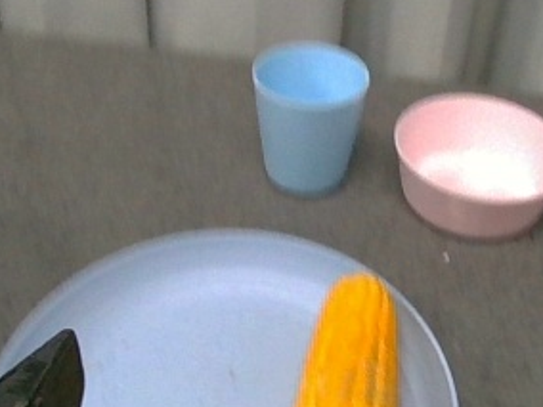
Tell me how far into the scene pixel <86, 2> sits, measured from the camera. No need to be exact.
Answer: 69 cm
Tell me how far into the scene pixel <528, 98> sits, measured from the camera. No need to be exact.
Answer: 65 cm
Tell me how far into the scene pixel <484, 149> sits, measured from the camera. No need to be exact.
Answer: 56 cm
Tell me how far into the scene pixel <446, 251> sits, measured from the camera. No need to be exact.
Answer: 50 cm
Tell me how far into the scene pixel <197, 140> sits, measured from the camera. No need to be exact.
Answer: 59 cm
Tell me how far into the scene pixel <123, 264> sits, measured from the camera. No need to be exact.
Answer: 44 cm
